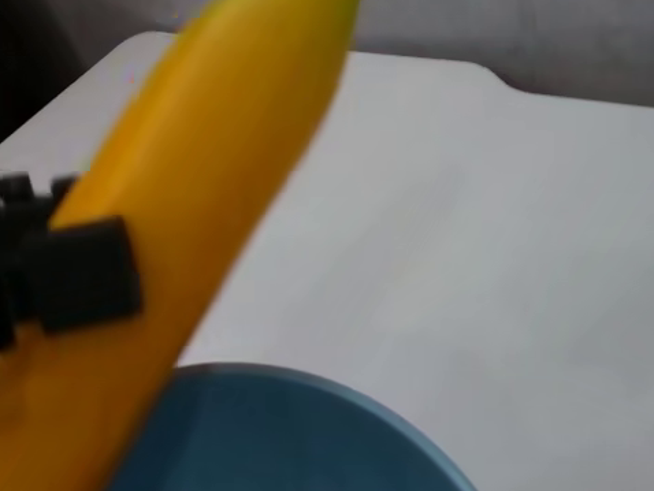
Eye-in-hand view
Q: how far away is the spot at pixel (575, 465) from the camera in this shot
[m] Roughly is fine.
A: 0.30m
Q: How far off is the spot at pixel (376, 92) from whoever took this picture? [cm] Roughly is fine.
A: 53cm
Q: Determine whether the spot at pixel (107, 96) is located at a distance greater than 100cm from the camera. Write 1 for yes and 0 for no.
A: 0
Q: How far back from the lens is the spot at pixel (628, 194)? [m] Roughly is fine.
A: 0.39m
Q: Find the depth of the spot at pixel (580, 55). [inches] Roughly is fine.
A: 19in
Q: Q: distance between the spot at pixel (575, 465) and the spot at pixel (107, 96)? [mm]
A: 505mm
